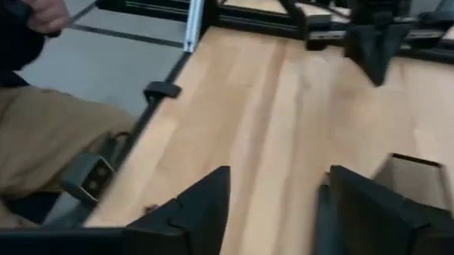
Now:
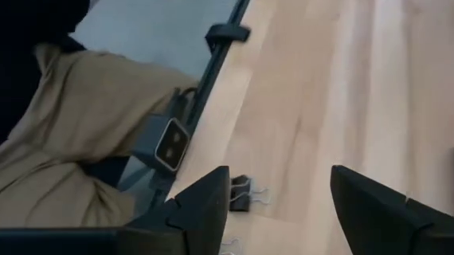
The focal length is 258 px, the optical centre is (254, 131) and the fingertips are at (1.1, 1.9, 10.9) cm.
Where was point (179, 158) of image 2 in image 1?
[100, 190]
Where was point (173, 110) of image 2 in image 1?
[102, 149]
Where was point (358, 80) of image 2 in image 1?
[258, 134]
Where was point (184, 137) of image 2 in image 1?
[109, 172]
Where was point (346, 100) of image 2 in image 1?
[246, 149]
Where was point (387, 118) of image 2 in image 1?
[274, 165]
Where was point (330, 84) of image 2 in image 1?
[236, 136]
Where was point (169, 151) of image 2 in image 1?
[93, 183]
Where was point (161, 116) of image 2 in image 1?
[91, 154]
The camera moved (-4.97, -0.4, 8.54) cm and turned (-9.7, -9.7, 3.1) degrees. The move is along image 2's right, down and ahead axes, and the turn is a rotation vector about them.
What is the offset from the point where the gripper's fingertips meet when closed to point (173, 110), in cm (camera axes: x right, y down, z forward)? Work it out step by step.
In image 1: (102, 149)
Lens distortion: small, but the parallax is too slight for a reliable depth
Depth by eye ≈ 26.0 cm
Right of the camera = (x - centre x) * depth / focal length = (173 - 254) * 26.0 / 258 = -8.2 cm
Down from the camera = (y - centre y) * depth / focal length = (110 - 131) * 26.0 / 258 = -2.1 cm
From the fingertips = (right, down, depth) - fingertips = (-8.2, -2.1, 26.0) - (1.1, 1.9, 10.9) = (-9.3, -4.0, 15.1) cm
Between the fingers? no
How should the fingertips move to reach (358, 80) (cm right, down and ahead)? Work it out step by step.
In image 1: (258, 134)
Lens distortion: small
Without the rotation = (258, 134) rotated by (9.7, 9.7, -3.1) degrees = (302, 88)
Disparity in x = 302 - 358 = -56 px
Pixels from centre = 302 - 254 = 48 px
Depth = (focal length * move right - pixels from centre * move ahead) / disparity = (258 * (-4.97) - 48 * 8.54) / (-56) = (-1282.26 - 409.92) / (-56) = -1692.18 / (-56) = 30.2 cm
Right of the camera ≈ 12.3 cm
Down from the camera ≈ -6.1 cm
From the fingertips = (right, down, depth) - fingertips = (12.3, -6.1, 30.2) - (1.1, 1.9, 10.9) = (11.2, -8.0, 19.3) cm
Between the fingers? no
